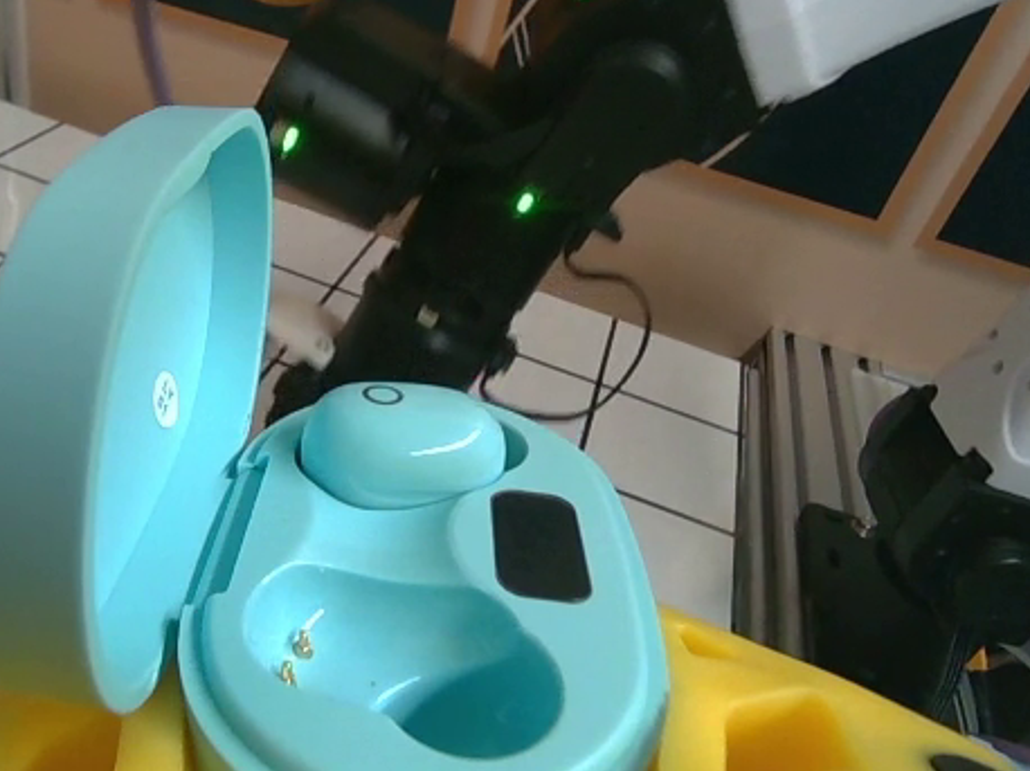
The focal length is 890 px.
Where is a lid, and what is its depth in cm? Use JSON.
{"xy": [174, 279], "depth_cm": 9.0}
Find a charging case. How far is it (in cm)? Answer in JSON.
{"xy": [392, 590], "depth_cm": 7.7}
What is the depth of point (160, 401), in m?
0.088
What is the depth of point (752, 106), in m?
0.276
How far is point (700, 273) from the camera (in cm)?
72.4
